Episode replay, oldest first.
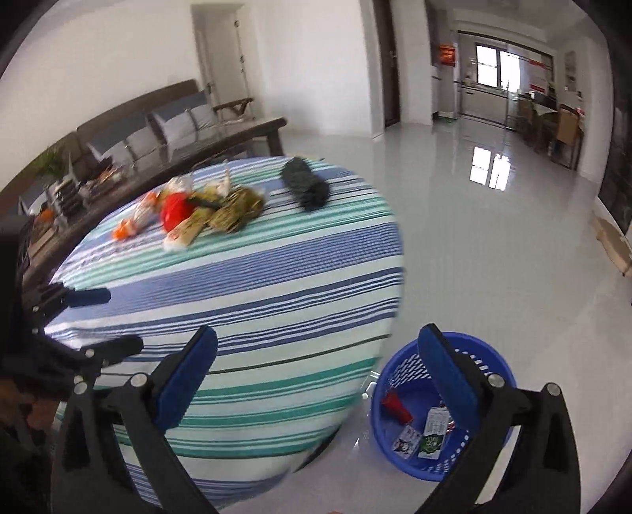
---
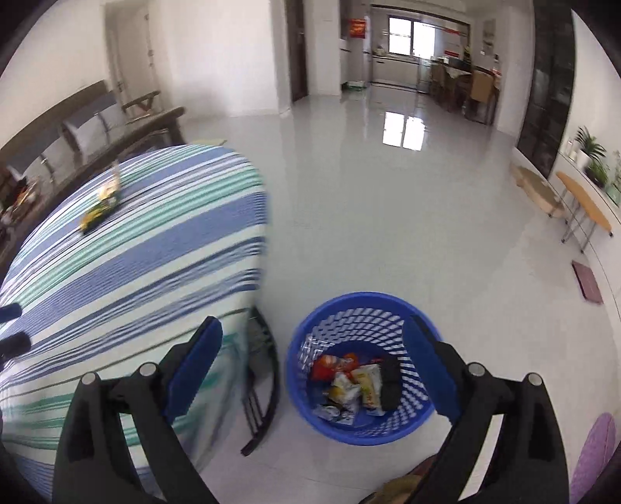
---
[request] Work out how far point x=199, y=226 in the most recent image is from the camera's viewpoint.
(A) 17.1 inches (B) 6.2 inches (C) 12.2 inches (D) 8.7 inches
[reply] D
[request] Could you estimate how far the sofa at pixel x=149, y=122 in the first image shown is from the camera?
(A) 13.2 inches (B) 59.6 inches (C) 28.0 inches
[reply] B
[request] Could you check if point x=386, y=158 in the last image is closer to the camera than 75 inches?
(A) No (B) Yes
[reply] B
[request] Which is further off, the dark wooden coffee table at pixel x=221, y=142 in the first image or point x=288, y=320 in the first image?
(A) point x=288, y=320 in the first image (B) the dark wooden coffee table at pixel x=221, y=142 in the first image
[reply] B
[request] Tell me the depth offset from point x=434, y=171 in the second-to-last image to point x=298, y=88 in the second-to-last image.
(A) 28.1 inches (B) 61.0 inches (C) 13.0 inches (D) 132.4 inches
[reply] A
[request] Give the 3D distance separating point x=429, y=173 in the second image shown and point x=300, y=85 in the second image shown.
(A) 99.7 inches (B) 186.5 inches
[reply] A
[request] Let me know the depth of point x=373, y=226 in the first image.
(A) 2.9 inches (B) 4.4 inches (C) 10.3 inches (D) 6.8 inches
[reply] C
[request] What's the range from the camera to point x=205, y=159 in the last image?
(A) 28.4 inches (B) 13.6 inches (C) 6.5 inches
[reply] B
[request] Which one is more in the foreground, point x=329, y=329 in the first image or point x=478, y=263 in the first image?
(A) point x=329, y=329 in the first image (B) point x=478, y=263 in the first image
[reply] A
